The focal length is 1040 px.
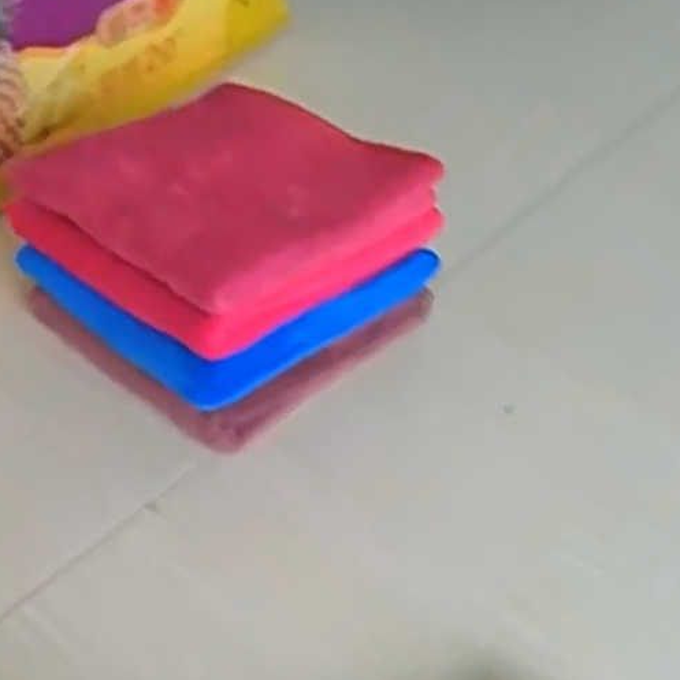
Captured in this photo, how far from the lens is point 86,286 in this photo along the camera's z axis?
54.9 cm

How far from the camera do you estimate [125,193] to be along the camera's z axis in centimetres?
51.5

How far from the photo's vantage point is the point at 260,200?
0.524 m

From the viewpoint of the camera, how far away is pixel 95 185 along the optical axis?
1.697ft

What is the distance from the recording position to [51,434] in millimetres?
768

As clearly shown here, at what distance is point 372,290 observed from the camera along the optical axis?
0.562 metres

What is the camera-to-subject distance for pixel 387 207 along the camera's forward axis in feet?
1.756

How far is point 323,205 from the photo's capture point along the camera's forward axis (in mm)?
523

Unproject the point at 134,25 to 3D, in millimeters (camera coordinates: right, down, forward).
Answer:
(-147, -223, 754)

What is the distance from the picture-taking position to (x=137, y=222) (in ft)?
1.655

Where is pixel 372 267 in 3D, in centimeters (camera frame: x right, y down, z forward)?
(1.6, -3.7, 55.0)

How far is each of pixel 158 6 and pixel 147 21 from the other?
15 millimetres

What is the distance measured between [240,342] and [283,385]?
0.192ft

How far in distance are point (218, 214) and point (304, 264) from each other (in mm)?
53

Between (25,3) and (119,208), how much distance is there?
0.744 ft

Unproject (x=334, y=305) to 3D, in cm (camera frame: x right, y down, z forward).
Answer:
(-0.4, -1.7, 54.7)

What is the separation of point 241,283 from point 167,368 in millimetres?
77

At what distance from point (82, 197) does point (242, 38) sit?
0.407 m
